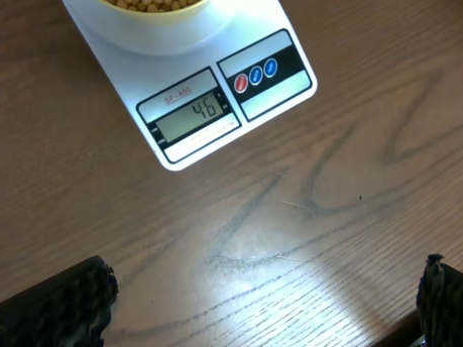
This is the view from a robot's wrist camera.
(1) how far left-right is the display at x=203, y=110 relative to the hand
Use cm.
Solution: 5.5 centimetres to the left
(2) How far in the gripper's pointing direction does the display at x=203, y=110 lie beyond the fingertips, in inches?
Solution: 7.6 inches
